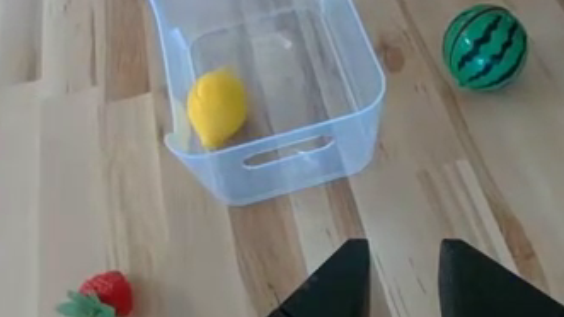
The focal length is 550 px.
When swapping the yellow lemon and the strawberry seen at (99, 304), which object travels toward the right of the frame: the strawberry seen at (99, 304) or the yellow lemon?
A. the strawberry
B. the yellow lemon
A.
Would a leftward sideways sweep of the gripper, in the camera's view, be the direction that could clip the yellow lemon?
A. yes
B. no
A.
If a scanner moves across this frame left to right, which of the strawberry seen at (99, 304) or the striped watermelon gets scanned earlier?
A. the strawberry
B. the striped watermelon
A.
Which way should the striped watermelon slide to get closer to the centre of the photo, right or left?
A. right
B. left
B.
